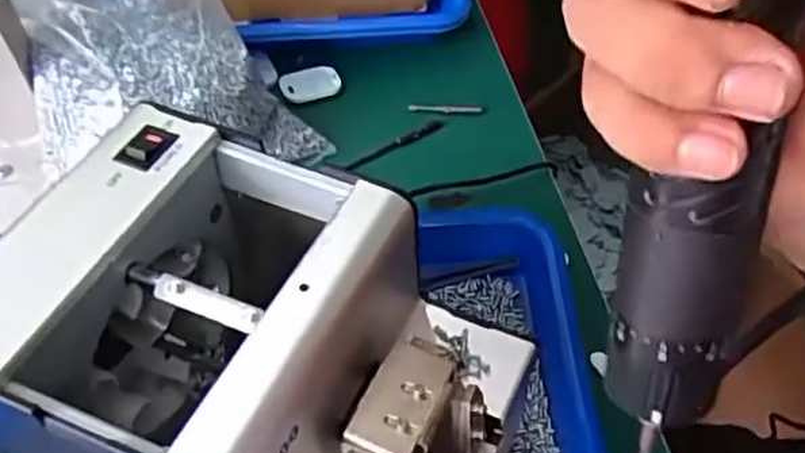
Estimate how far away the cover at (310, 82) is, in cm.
53.4
